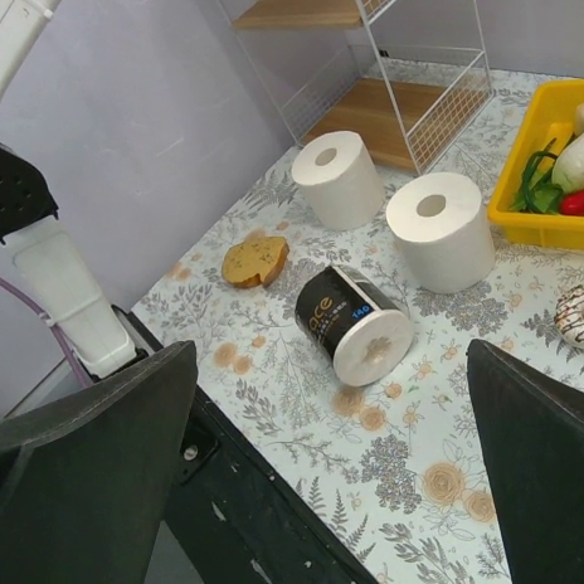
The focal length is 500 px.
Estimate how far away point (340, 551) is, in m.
0.487
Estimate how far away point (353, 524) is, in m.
0.495
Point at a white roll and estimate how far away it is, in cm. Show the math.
Position in the image: (437, 213)
Endpoints: (419, 177), (470, 285)
Size in the image = √((470 - 419)² + (285 - 177)²) = 119 px
Real size ≈ 14.3 cm
Distance = focal length × real size / size in the image = 500 × 14.3 / 119 = 60.1 cm
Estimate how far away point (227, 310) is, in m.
0.758
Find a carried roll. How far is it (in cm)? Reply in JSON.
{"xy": [348, 316], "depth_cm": 52.4}
